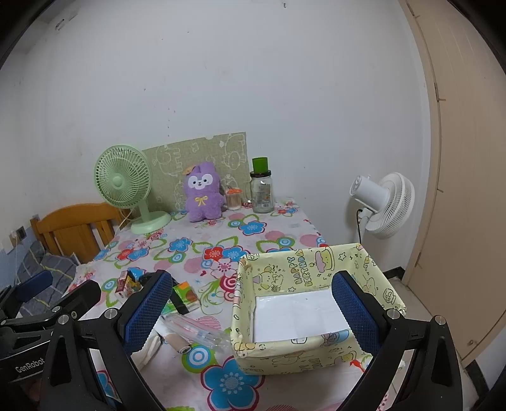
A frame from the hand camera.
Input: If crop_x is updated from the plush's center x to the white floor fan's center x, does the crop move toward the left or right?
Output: right
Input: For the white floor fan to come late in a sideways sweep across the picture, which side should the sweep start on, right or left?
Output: left
